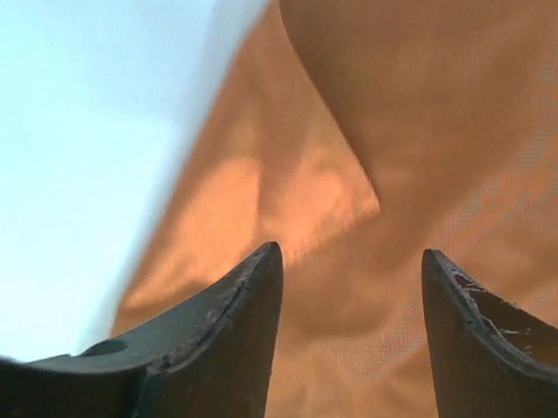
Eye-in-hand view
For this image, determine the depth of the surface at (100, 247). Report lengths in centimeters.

20.4 centimeters.

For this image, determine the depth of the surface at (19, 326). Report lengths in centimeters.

21.2 centimeters.

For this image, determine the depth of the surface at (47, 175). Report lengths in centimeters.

19.9 centimeters.

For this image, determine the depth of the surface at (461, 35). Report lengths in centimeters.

18.1 centimeters.

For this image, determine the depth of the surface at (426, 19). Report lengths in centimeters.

18.1 centimeters.

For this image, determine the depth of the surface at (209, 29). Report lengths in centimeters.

18.6 centimeters.

